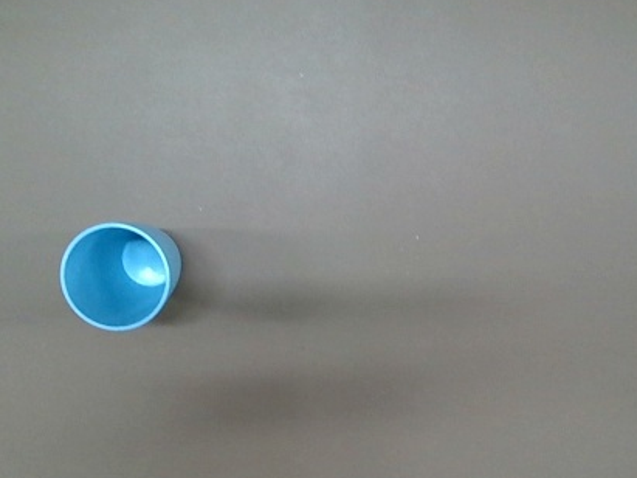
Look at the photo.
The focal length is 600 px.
The distance from the camera to the point at (168,213) is fifty-five centimetres.
The point at (383,16) has a depth from the camera of fifty-four centimetres.
The range from the camera to the point at (75,385) is fifty-six centimetres.
The distance from the camera to the point at (279,275) is fifty-six centimetres.
From where the picture was taken, the point at (344,270) is about fifty-six centimetres away.
